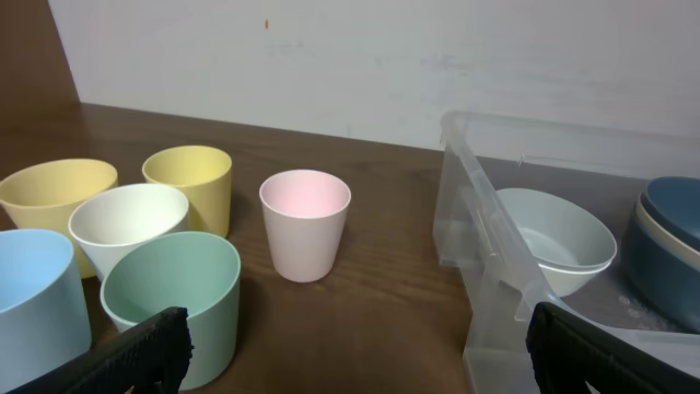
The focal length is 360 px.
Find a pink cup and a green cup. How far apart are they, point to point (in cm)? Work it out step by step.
Pink cup: at (304, 195), depth ≈ 34.2 cm
Green cup: at (178, 271), depth ≈ 25.4 cm
Difference in the image plane ≈ 9.6 cm
Depth difference = 34.2 - 25.4 = 8.8 cm
Total distance = √(difference in the image plane² + depth difference²) = √(9.6² + 8.8²) = 13.0 cm
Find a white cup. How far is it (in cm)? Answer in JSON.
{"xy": [137, 212], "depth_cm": 29.1}
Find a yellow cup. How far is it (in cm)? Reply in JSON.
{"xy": [45, 190], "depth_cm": 30.2}
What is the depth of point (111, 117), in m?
0.602
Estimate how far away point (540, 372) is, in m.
0.083
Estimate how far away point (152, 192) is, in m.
0.290
